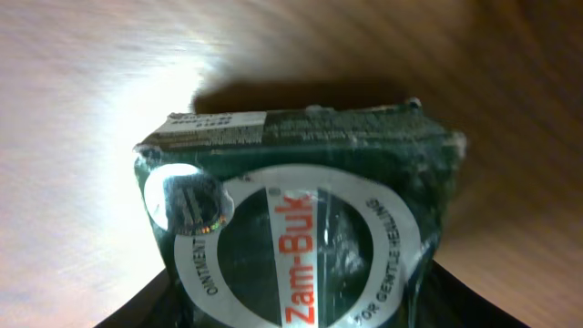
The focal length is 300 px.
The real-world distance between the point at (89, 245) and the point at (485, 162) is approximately 13.2 cm.
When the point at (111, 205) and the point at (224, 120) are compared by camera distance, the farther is the point at (111, 205).
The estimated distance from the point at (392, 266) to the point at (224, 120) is 4.8 cm.
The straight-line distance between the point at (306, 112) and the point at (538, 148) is 6.5 cm.
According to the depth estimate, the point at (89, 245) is 10.5 cm from the camera.
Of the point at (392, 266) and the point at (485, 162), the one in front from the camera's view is the point at (392, 266).
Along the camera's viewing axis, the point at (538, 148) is 7.9 cm out.
